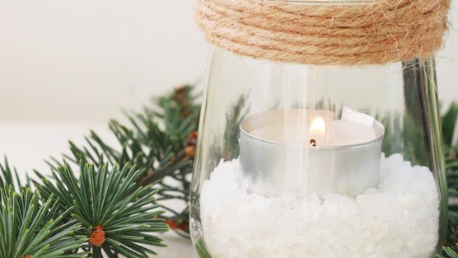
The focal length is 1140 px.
the white wax located at (326, 137) longest dimension:
37 mm.
the white crystal filling distance from lens:
301 mm.
max dimension of the jute rope:
65 mm.
approx. length of the aluminum candle cup:
37 mm.
depth of the aluminum candle cup:
304 mm.
